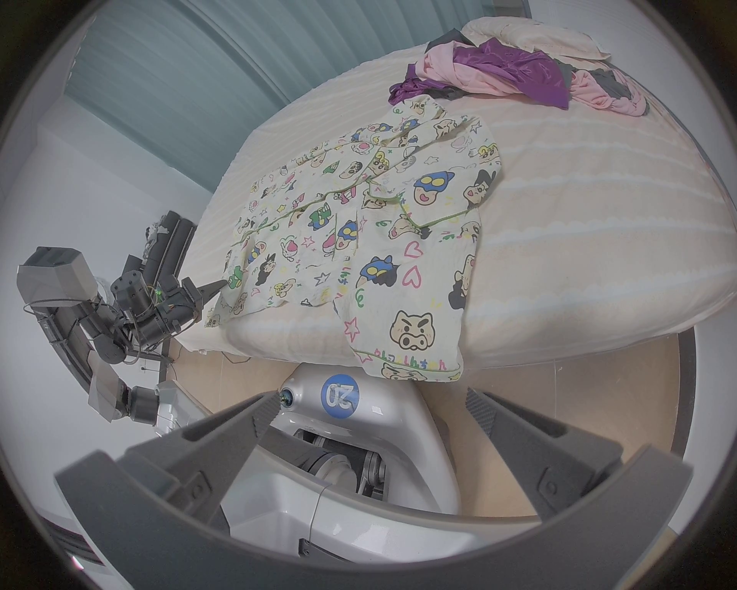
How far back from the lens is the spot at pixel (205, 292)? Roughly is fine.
About 0.33 m.
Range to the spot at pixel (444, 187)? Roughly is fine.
About 0.21 m.
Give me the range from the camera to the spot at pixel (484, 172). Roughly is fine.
About 0.19 m.
